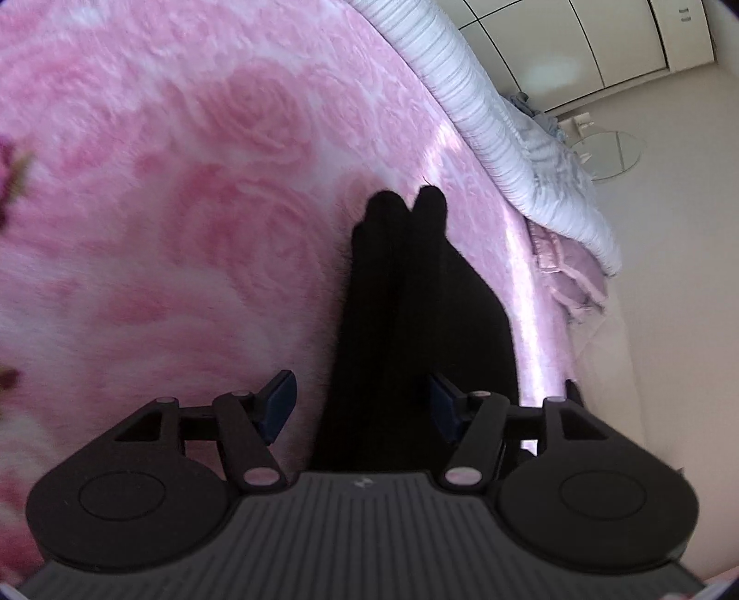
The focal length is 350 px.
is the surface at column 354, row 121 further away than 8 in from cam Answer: Yes.
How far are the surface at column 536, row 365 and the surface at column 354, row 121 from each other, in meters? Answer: 0.573 m.
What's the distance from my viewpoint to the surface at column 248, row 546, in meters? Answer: 0.041 m.
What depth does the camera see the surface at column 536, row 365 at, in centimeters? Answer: 62.5 cm.
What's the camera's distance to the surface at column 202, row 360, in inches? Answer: 5.0 in.
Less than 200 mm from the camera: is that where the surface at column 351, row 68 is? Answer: No.
